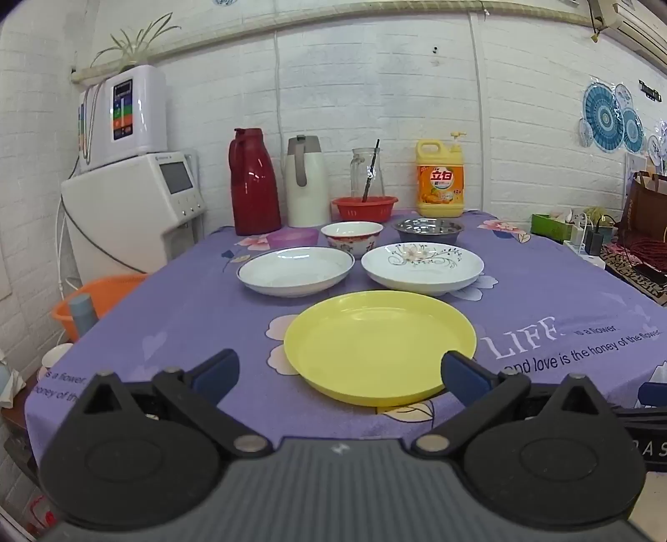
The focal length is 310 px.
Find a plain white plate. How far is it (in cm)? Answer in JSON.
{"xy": [299, 272], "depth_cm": 48.9}
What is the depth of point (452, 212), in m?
0.880
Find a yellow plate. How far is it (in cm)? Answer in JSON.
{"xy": [369, 349], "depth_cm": 29.8}
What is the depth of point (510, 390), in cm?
7.7
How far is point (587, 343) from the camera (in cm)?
25.3
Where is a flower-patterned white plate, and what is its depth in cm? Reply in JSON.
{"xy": [420, 268], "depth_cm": 48.2}
